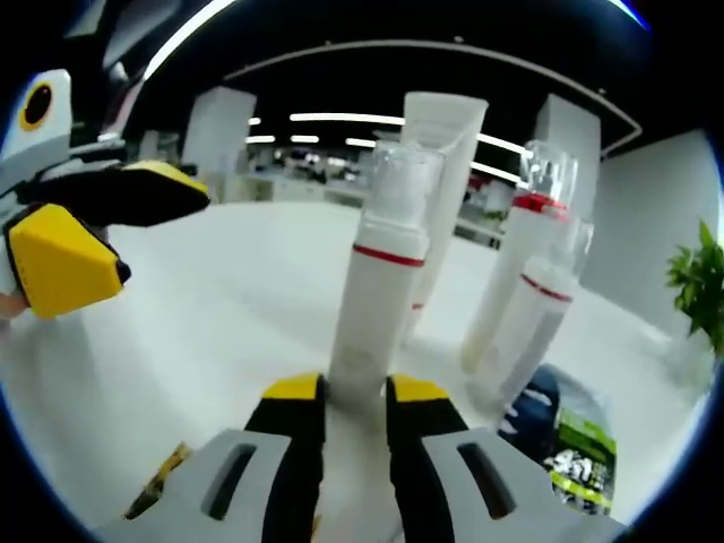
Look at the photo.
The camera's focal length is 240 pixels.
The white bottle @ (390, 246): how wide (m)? 0.026
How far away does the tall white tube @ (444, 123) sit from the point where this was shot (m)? 0.131
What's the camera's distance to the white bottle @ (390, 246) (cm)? 8.5
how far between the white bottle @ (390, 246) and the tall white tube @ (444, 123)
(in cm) 11.0
